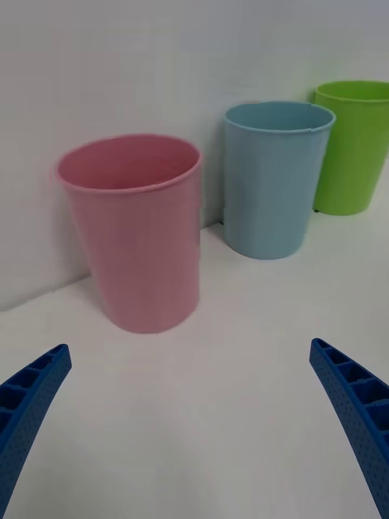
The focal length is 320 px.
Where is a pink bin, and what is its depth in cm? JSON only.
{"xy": [137, 219], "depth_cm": 32.1}
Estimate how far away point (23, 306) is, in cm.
49.8
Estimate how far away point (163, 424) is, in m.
0.35
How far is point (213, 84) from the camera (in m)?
0.48
